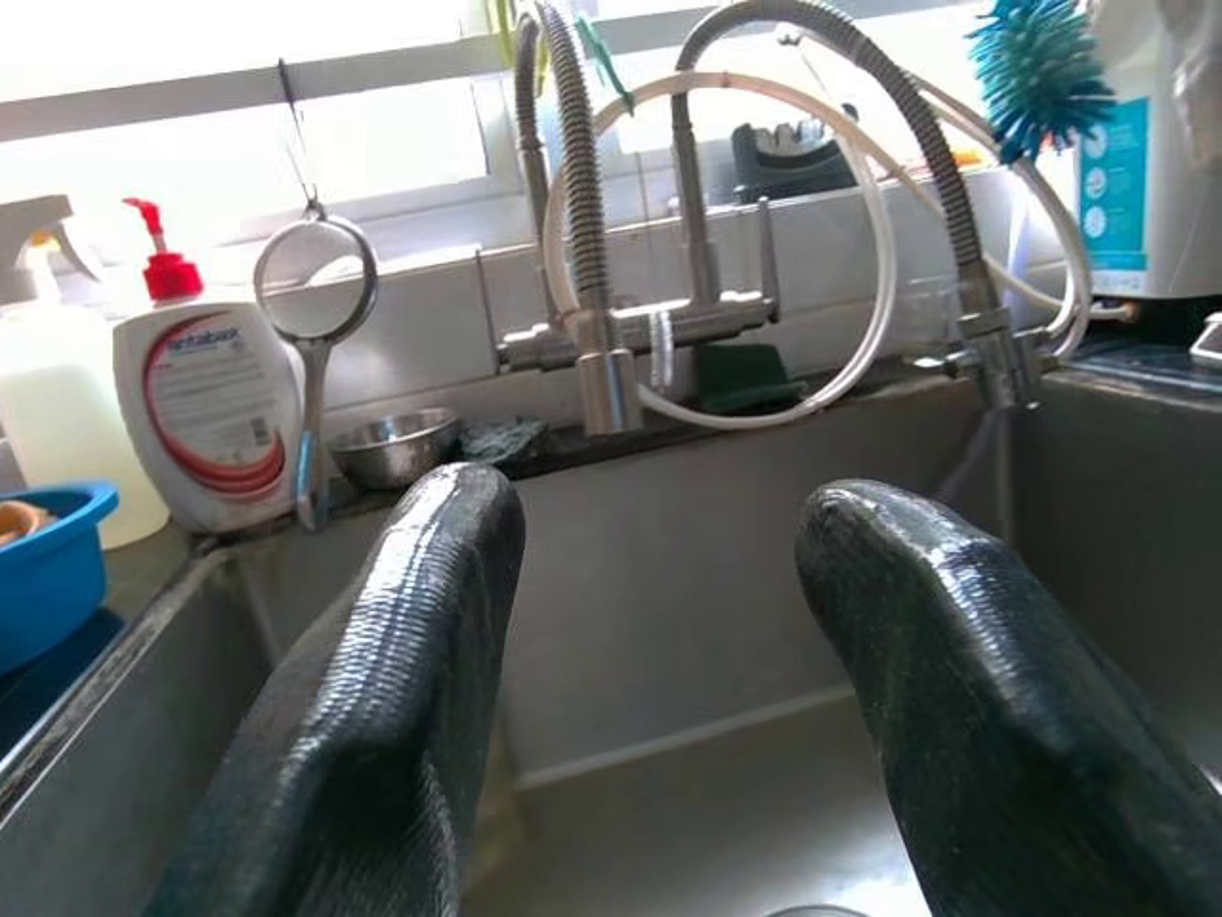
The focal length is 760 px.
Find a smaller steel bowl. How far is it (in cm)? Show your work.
Location: (388, 453)
Endpoints: (336, 465), (456, 440)
Span in the image = √((456 - 336)² + (465 - 440)²) = 123 px
Real span ≈ 7.6 cm
Depth = focal length × real span / span in the image = 760 × 7.6 / 123 = 47.0 cm
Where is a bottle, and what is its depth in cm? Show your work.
Location: (205, 377)
Endpoints: (137, 201), (257, 522)
Span in the image = √((257 - 137)² + (522 - 201)²) = 343 px
Real span ≈ 19.4 cm
Depth = focal length × real span / span in the image = 760 × 19.4 / 343 = 43.0 cm
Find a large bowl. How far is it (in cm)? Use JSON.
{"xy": [52, 572], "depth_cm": 31.7}
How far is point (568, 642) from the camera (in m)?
0.524
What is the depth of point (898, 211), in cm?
53.5
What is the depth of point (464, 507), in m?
0.084
